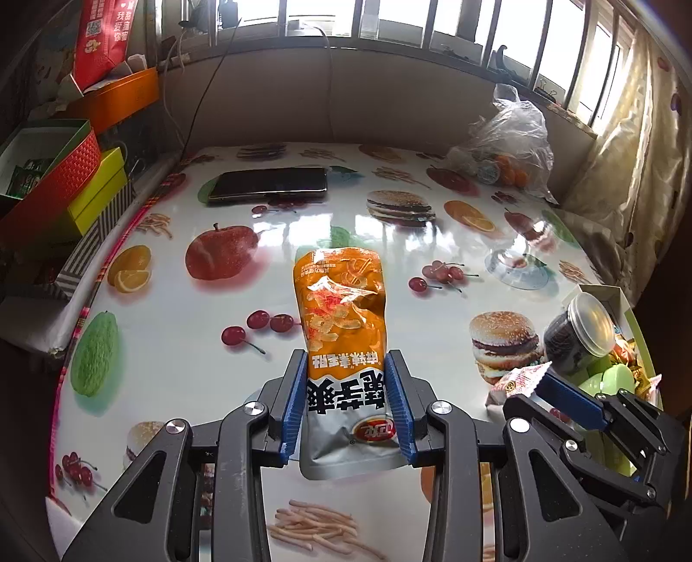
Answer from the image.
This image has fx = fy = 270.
### What depth would a depth sensor at the camera report for the spot at pixel 342,93? Round it. Spell it out.
forty-one centimetres

### Tell me the distance from the viewpoint to the spot at pixel 197,346. Round it. Spell it out.
nineteen centimetres

### Out of the spot at pixel 410,328 and the spot at pixel 530,236, which is closer in?
the spot at pixel 410,328

### Find the distance between the spot at pixel 378,241 and the camera. Round it. Spell it out.
twenty-nine centimetres

### How far from the camera would you say the spot at pixel 248,176 is? Round it. Spell it out.
thirty-four centimetres

